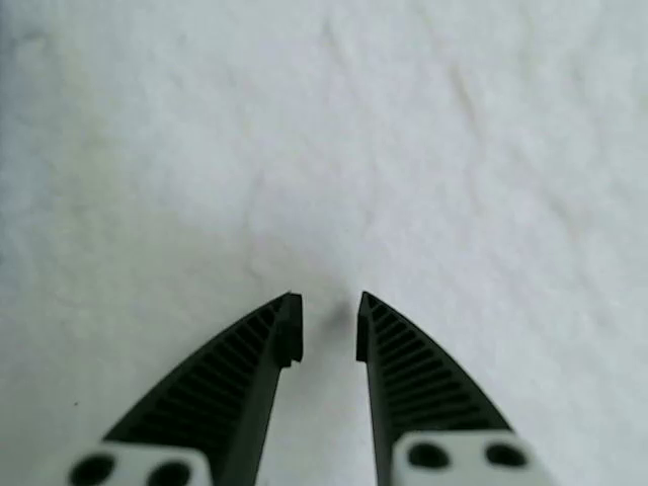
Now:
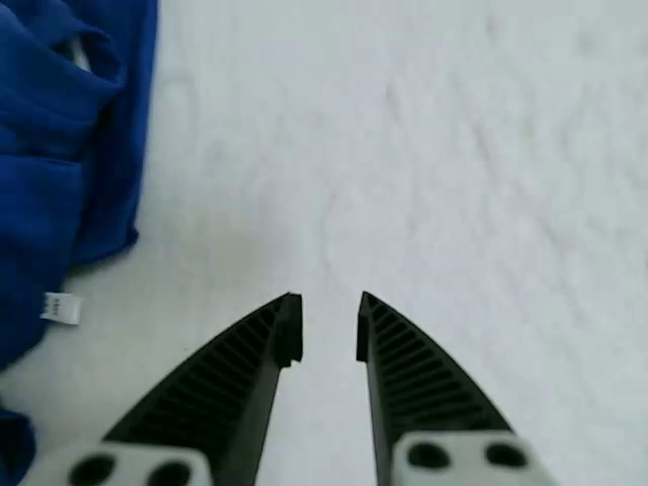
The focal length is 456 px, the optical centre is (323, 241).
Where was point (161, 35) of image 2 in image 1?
out of view
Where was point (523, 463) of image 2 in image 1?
on the gripper
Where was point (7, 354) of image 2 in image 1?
out of view
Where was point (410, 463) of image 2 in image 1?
on the gripper
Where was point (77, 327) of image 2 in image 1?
out of view
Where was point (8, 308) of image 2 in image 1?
out of view
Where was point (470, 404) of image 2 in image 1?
on the gripper
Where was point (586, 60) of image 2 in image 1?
out of view
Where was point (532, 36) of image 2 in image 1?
out of view
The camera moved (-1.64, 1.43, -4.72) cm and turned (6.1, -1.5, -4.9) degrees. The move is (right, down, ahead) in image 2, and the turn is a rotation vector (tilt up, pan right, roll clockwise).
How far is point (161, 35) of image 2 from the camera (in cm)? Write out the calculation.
Same point in image 1: out of view, so can't triangulate
Depth ≈ 19.8 cm
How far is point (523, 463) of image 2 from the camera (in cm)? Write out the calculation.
Same point in image 1: it moves with the camera, so can't triangulate
Depth ≈ 7.3 cm
